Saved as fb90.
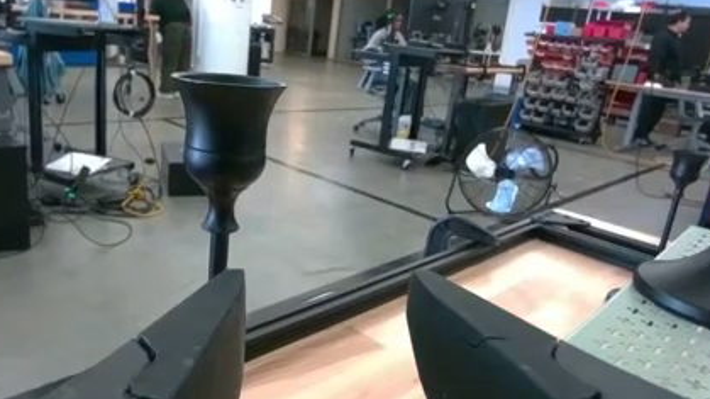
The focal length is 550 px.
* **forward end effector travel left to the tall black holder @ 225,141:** 46 millimeters.
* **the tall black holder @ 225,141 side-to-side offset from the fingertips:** Left 24 millimeters.
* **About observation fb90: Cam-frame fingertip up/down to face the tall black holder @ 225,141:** Up.
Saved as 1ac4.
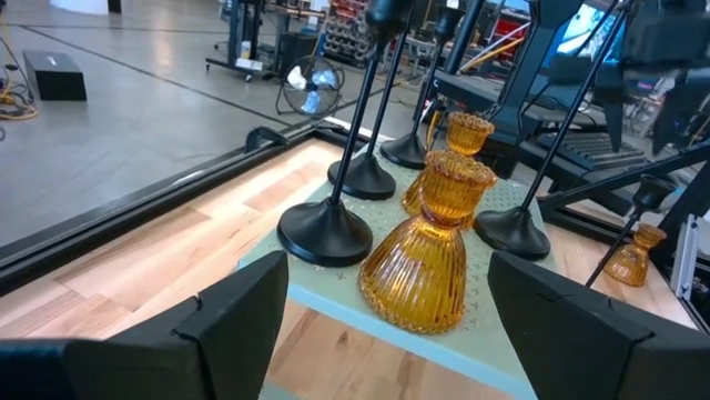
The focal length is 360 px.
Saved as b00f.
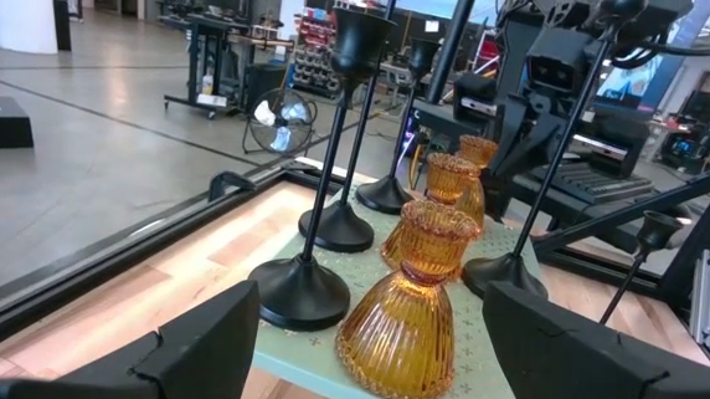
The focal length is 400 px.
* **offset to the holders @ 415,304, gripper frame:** Right 31 millimeters; down 56 millimeters; forward 90 millimeters.
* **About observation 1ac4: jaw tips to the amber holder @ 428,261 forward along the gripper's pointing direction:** 89 millimeters.
